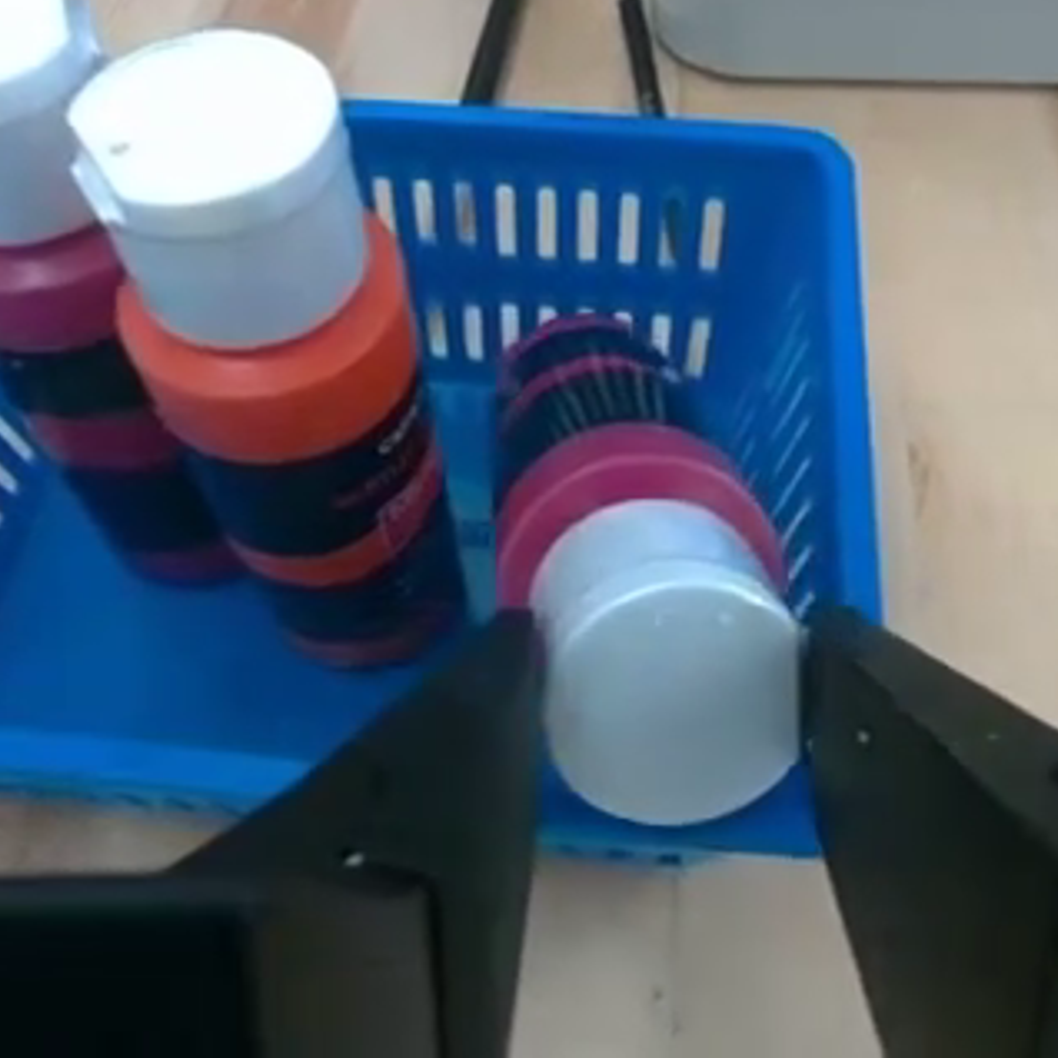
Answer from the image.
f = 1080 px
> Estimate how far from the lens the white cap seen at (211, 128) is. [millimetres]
roughly 103 millimetres
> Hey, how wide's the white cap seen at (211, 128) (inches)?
roughly 1 inch
